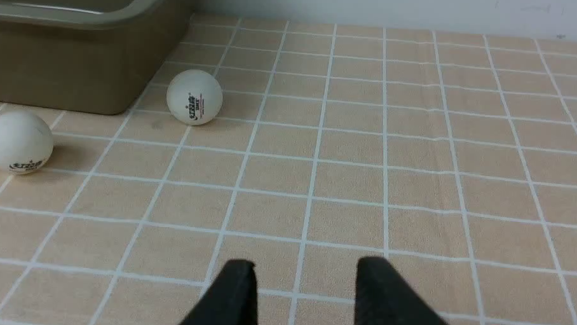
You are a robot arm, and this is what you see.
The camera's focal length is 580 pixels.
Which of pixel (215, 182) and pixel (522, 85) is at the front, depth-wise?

pixel (215, 182)

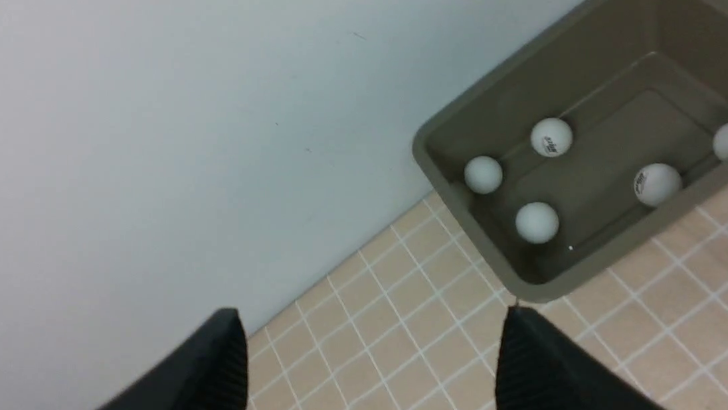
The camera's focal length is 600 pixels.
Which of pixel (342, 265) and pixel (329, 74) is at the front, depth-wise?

pixel (329, 74)

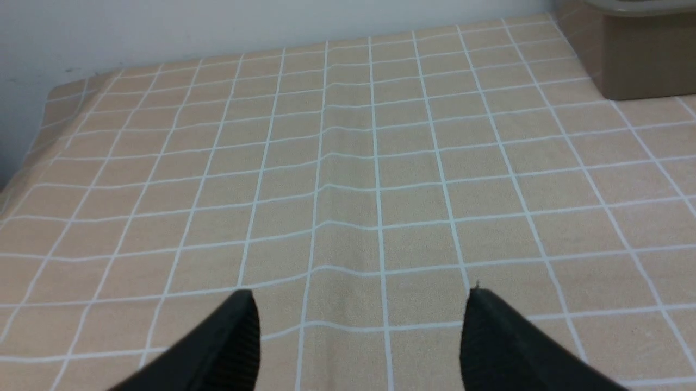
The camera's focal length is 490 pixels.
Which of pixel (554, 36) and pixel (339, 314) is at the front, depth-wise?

pixel (339, 314)

